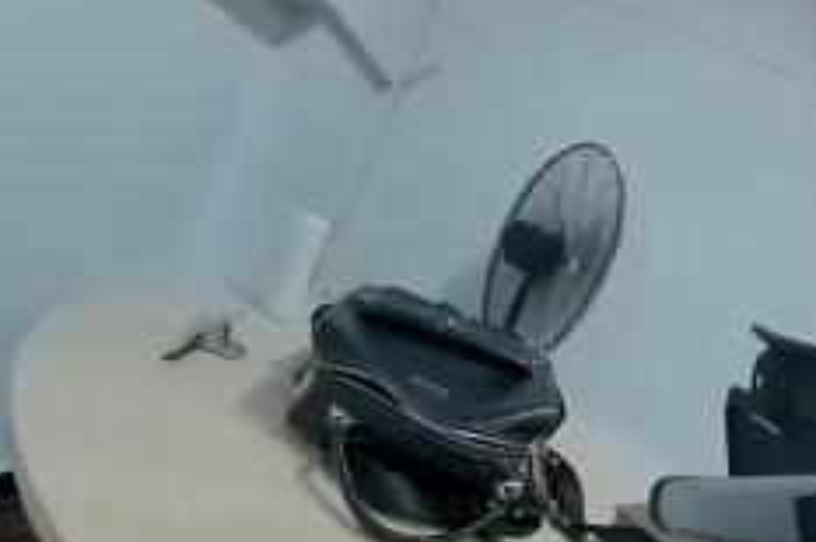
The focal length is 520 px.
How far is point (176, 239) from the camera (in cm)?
136.5
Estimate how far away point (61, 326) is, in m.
0.475
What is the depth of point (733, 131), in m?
1.711
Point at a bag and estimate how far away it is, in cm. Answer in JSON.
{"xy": [439, 410], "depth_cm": 42.4}
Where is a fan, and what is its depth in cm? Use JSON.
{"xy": [562, 229], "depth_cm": 168.0}
